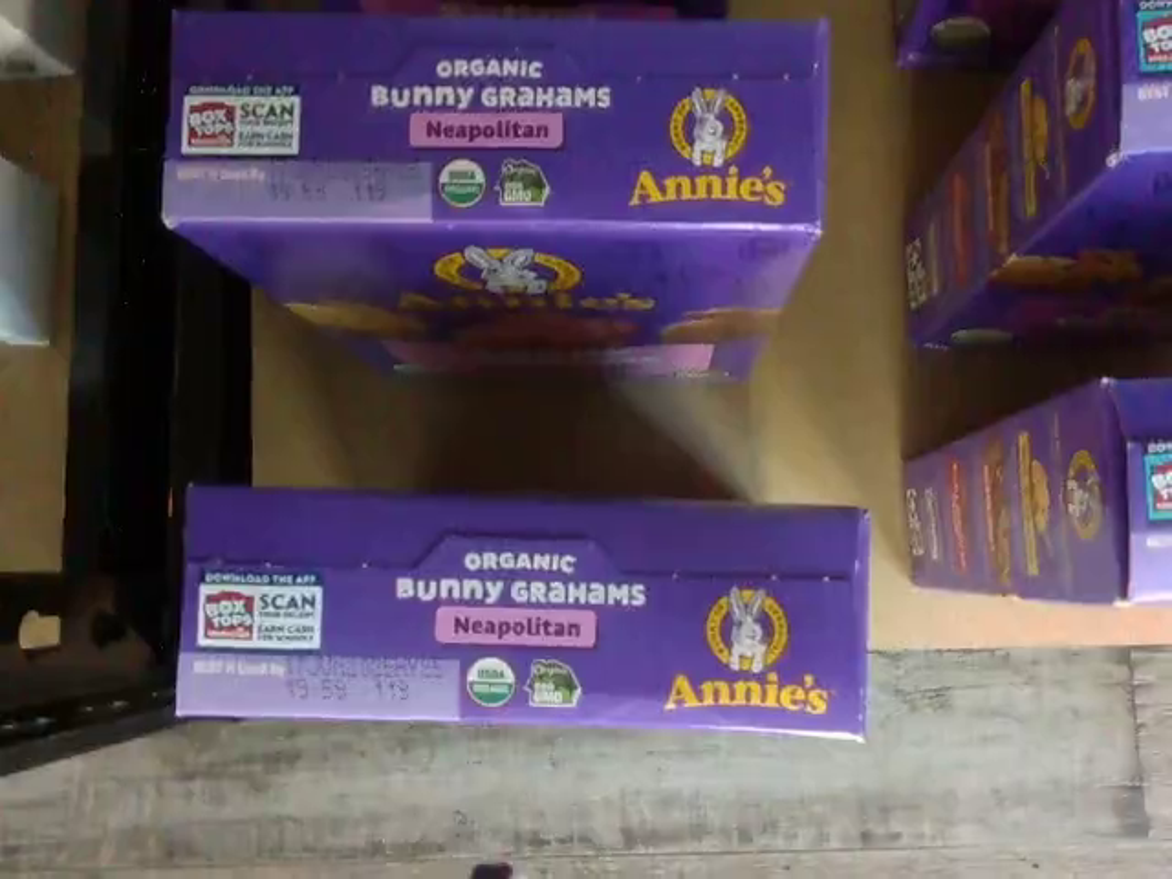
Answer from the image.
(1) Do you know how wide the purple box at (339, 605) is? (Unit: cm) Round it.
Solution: 4 cm
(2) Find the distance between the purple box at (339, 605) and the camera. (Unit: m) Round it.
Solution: 0.22 m
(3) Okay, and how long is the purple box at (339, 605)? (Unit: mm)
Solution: 135 mm
